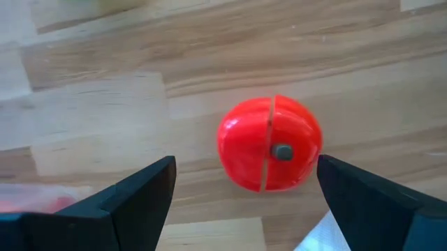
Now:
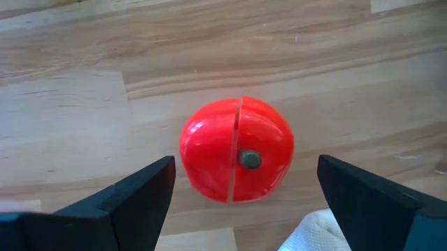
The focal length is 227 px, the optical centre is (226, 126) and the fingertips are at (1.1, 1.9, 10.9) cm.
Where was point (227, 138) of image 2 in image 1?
[259, 133]
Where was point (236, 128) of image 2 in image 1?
[269, 124]
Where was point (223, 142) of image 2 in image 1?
[257, 136]
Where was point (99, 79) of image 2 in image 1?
[142, 79]
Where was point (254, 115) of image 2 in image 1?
[285, 112]
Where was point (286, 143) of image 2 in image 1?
[315, 138]
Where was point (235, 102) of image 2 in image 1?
[267, 100]
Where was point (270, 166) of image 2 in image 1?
[301, 158]
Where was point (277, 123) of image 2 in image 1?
[307, 119]
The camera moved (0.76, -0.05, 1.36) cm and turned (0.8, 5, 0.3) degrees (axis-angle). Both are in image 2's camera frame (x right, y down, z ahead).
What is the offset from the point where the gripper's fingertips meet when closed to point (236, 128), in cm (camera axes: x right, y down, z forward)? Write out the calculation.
Same point in image 1: (269, 124)
Lens distortion: small
Without the rotation = (269, 124) rotated by (-0.8, -5, -0.3) degrees = (249, 127)
Disparity in x = 249 - 236 = 13 px
Pixels from centre = 249 - 226 = 23 px
Depth = (focal length * move right - pixels from centre * move ahead) / disparity = (227 * 0.76 - 23 * 1.36) / 13 = (172.52 - 31.28) / 13 = 141.24 / 13 = 10.9 cm
Right of the camera = (x - centre x) * depth / focal length = (236 - 226) * 10.9 / 227 = 0.5 cm
Down from the camera = (y - centre y) * depth / focal length = (128 - 126) * 10.9 / 227 = 0.1 cm
Offset = (right, down, depth) - fingertips = (0.5, 0.1, 10.9) - (1.1, 1.9, 10.9) = (-0.6, -1.8, 0.0) cm
If I closed now, would that point be between the fingertips? maybe
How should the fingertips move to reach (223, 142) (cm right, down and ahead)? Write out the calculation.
Same point in image 1: (257, 136)
Lens distortion: small
Without the rotation = (257, 136) rotated by (-0.8, -5, -0.3) degrees = (237, 139)
Disparity in x = 237 - 223 = 14 px
Pixels from centre = 237 - 226 = 11 px
Depth = (focal length * move right - pixels from centre * move ahead) / disparity = (227 * 0.76 - 11 * 1.36) / 14 = (172.52 - 14.96) / 14 = 157.56 / 14 = 11.3 cm
Right of the camera = (x - centre x) * depth / focal length = (223 - 226) * 11.3 / 227 = -0.1 cm
Down from the camera = (y - centre y) * depth / focal length = (142 - 126) * 11.3 / 227 = 0.8 cm
Offset = (right, down, depth) - fingertips = (-0.1, 0.8, 11.3) - (1.1, 1.9, 10.9) = (-1.2, -1.1, 0.4) cm
If I closed now, would that point be between the fingertips? maybe
